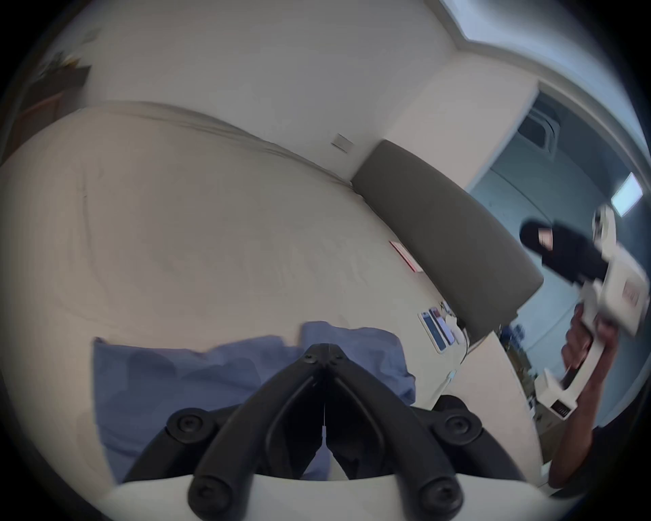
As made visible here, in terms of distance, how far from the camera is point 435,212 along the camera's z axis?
0.991 metres

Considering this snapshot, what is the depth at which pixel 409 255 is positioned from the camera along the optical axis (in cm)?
100.9

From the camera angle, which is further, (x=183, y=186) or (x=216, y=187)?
(x=216, y=187)

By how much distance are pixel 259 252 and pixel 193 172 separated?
310 millimetres

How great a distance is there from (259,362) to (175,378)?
0.101 meters

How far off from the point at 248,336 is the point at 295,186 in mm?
647

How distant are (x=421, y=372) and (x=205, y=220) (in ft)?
1.879

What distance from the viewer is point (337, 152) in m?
1.355

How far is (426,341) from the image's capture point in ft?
1.618

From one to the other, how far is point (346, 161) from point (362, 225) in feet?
2.836

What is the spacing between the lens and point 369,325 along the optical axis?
1.289ft

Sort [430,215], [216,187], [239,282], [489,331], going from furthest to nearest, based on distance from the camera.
[430,215] → [489,331] → [216,187] → [239,282]

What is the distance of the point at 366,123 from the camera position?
123.5cm

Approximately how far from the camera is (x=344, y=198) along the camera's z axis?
3.489 feet

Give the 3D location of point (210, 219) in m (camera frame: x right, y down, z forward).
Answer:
(-0.224, -0.080, 0.324)

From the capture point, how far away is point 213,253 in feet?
0.916

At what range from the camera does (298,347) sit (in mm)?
252

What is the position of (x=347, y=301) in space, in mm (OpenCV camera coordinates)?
(47, 87, 409)

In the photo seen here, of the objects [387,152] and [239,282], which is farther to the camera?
[387,152]

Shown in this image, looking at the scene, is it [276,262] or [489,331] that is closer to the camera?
[276,262]

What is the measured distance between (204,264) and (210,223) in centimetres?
10.4

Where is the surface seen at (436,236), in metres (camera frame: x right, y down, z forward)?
(0.626, -0.142, 0.974)

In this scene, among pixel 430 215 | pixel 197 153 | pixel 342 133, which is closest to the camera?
pixel 197 153
